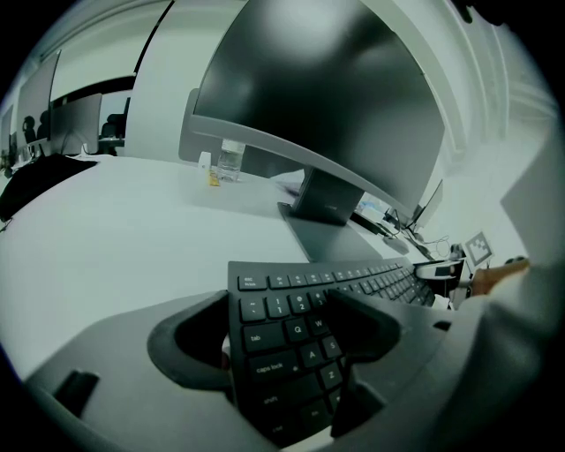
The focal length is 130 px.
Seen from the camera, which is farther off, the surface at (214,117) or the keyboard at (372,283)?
The keyboard at (372,283)

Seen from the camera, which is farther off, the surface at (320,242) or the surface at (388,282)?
The surface at (320,242)

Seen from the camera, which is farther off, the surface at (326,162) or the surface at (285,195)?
The surface at (285,195)

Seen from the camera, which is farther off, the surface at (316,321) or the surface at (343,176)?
The surface at (343,176)

